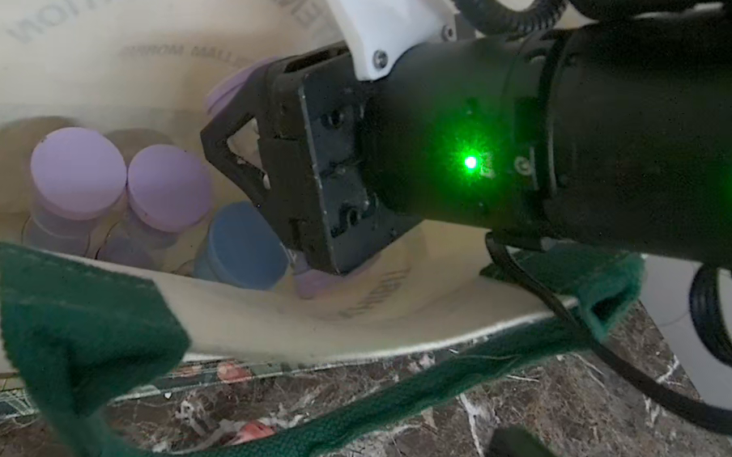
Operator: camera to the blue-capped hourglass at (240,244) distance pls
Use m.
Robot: 0.259 metres.
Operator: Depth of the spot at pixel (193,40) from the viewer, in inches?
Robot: 10.1 inches.
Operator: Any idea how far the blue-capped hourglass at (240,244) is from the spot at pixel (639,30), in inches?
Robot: 7.0 inches.
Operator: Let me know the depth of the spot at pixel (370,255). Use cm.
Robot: 19.6 centimetres.
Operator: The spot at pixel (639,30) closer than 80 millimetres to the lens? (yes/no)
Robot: No.
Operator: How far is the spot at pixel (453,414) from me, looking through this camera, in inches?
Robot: 17.0 inches.
